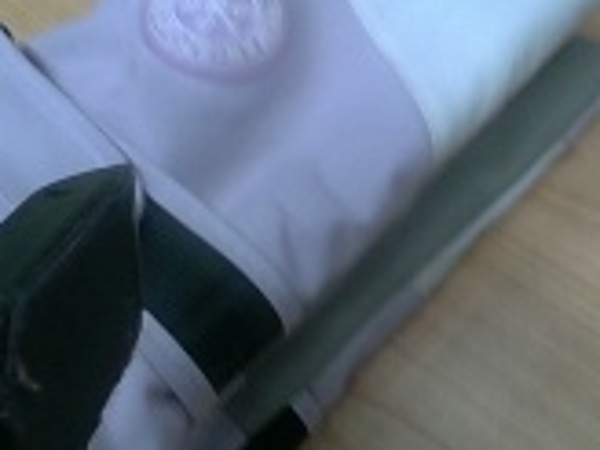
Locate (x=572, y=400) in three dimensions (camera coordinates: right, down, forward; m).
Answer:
(0.066, 0.042, 0.191)

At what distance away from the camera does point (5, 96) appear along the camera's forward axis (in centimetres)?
14.3

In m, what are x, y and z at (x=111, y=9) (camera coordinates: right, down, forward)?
(-0.039, -0.045, 0.163)

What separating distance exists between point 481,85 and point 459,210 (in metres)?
0.041

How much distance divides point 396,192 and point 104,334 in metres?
0.082

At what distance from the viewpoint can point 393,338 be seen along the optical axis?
20.1 centimetres

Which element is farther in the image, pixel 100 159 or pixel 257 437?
pixel 257 437

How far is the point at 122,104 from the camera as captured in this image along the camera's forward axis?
14.7cm

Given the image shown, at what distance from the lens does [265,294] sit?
0.134 m

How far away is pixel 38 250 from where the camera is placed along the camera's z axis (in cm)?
7.7

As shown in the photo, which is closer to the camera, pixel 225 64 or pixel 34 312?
pixel 34 312

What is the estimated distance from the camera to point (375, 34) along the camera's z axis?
0.164 metres

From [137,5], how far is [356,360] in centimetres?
9.8

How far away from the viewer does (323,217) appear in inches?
5.84

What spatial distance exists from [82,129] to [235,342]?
4.7cm

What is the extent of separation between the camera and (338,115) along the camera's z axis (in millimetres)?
156

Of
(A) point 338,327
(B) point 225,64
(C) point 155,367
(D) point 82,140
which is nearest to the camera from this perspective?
(C) point 155,367

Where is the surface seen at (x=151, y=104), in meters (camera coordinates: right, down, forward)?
(-0.027, -0.022, 0.147)

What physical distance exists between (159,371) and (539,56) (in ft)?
0.387

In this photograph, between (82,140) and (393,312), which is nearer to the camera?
(82,140)

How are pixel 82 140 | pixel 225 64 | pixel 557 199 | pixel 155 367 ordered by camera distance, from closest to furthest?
pixel 155 367, pixel 82 140, pixel 225 64, pixel 557 199

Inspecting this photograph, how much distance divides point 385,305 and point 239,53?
68mm

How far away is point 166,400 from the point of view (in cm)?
11.3
